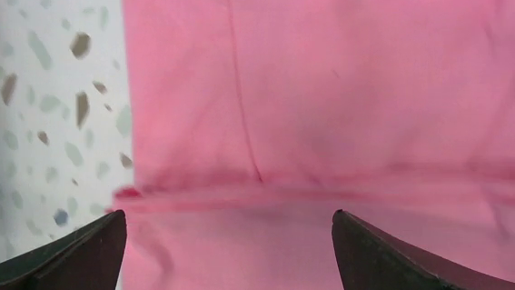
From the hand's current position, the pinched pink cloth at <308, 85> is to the right.
